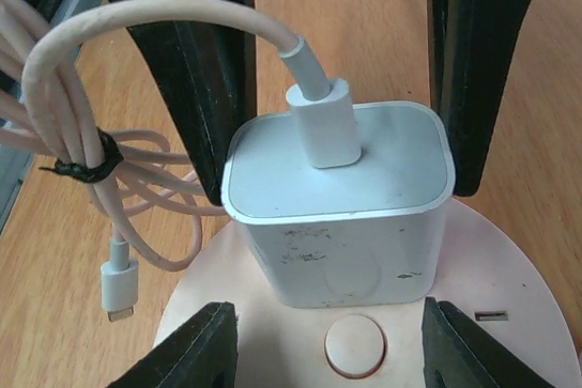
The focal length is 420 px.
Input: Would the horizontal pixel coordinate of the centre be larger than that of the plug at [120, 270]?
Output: Yes.
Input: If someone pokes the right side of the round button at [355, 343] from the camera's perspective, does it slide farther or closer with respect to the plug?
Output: Closer.
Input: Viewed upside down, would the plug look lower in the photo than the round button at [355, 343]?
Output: Yes.
